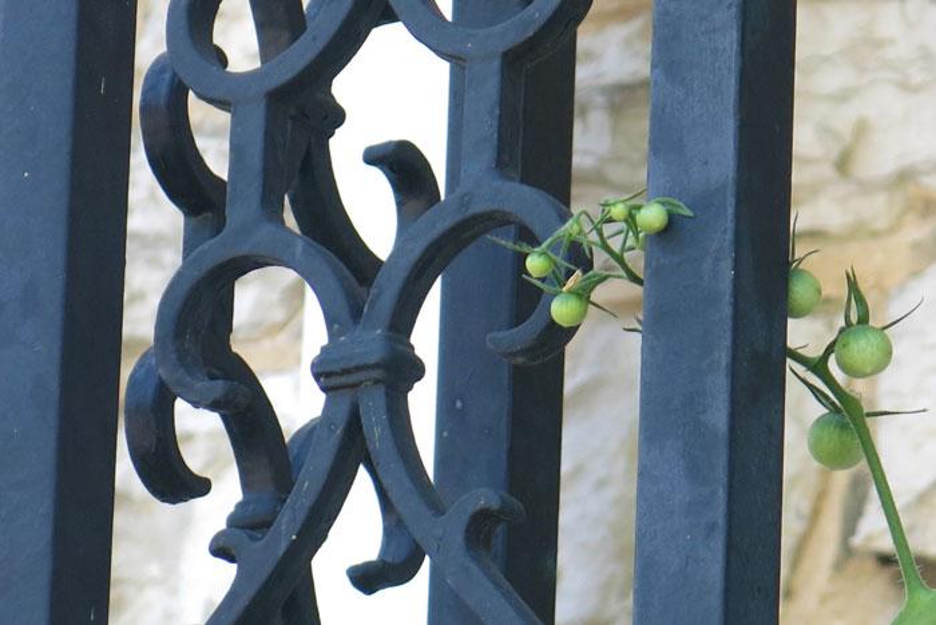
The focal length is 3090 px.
> 1.6 in wide hole, the small green tomato at [835, 442] pass or not
Return a boolean.
True
> Find the depth of the green vine stem at [872, 465].
36 in
> So how far away from us is the small green tomato at [835, 442] in this picture?
36 in
